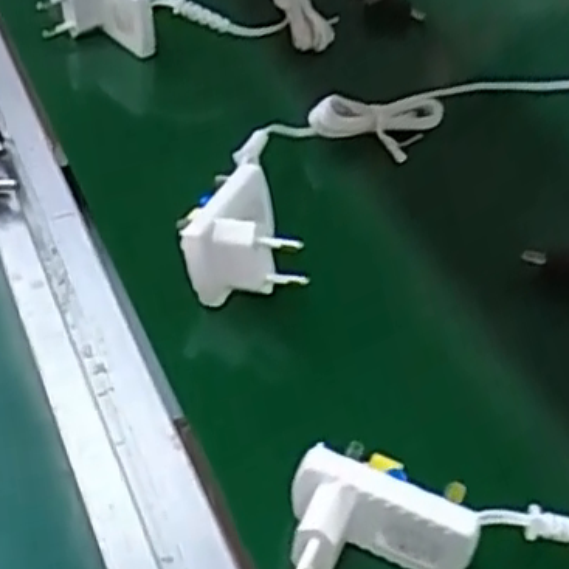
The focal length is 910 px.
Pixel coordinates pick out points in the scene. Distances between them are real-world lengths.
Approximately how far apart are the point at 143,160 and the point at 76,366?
28.4 cm

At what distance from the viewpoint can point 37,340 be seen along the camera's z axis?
367 mm

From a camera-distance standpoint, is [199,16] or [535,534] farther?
[199,16]

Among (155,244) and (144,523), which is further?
(155,244)

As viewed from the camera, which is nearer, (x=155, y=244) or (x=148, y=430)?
(x=148, y=430)

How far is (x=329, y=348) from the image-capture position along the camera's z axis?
530mm

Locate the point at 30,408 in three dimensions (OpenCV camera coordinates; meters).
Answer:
(-0.095, 0.046, 0.336)

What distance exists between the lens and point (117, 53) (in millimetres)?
547

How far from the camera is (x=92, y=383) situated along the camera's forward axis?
35.8 cm

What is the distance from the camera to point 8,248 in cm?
40.7

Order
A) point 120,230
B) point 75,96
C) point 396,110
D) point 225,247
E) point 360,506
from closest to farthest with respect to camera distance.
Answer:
1. point 360,506
2. point 225,247
3. point 396,110
4. point 75,96
5. point 120,230

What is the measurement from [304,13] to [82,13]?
131 millimetres

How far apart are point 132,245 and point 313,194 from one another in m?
0.238

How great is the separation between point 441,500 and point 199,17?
323 mm

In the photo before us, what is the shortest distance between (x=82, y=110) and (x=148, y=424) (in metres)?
0.317

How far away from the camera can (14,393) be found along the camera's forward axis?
34.2 cm

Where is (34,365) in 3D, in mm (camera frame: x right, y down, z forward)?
(-98, 32, 353)

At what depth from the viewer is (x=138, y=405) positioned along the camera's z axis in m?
0.348

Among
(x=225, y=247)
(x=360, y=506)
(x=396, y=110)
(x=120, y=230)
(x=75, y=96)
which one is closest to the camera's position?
(x=360, y=506)

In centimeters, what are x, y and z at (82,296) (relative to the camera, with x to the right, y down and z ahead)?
(-8.7, 0.5, 39.1)

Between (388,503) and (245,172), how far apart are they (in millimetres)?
170

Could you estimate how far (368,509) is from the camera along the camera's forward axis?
0.286 metres

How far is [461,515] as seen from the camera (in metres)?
0.280
